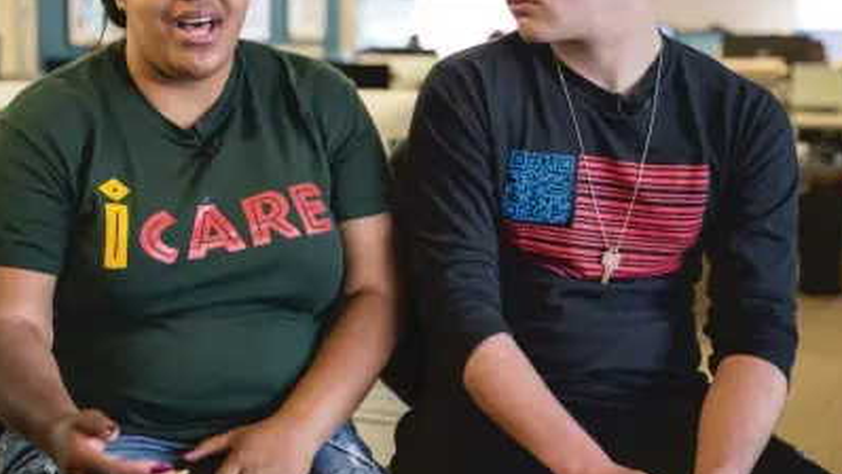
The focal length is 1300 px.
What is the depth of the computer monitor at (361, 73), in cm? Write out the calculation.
Opposite edges: (331, 64), (389, 69)
True span ≈ 29.0 cm
Span in the image = √((389 − 331)² + (69 − 64)²) = 58 px
Depth = focal length × true span ÷ span in the image = 1300 × 29.0 ÷ 58 = 650.0 cm
